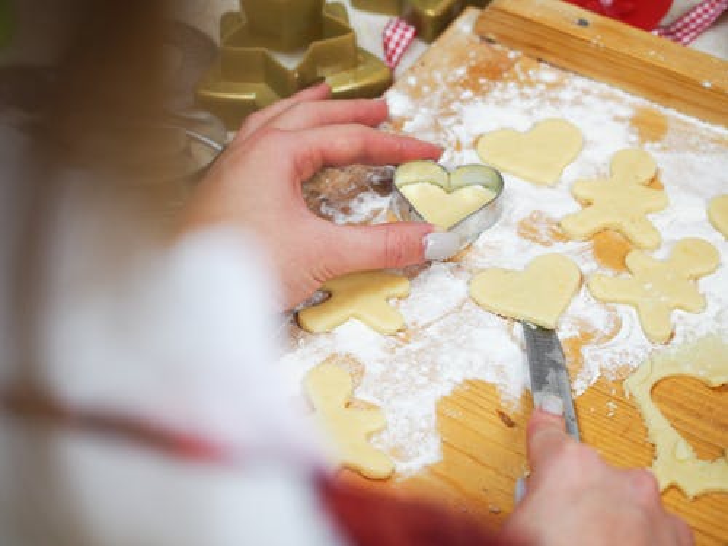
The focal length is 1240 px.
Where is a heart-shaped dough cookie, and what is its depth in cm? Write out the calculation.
Pixel: (529, 290)
Endpoints: (471, 296), (580, 283)
Span in pixels = √((580 − 471)² + (296 − 283)²) = 110 px
Actual span ≈ 5.2 cm
Depth = focal length × actual span / span in pixels = 1240 × 5.2 / 110 = 58.6 cm
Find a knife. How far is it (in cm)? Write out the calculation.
Pixel: (549, 372)
Endpoints: (527, 322), (575, 438)
Span in pixels = √((575 − 527)² + (438 − 322)²) = 126 px
Actual span ≈ 5.6 cm
Depth = focal length × actual span / span in pixels = 1240 × 5.6 / 126 = 55.1 cm
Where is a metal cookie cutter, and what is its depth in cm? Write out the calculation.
Pixel: (450, 185)
Endpoints: (395, 181), (501, 206)
Span in pixels = √((501 − 395)² + (206 − 181)²) = 109 px
Actual span ≈ 5.4 cm
Depth = focal length × actual span / span in pixels = 1240 × 5.4 / 109 = 61.4 cm
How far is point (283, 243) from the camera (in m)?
0.56
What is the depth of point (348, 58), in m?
0.72
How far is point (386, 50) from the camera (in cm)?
76.6
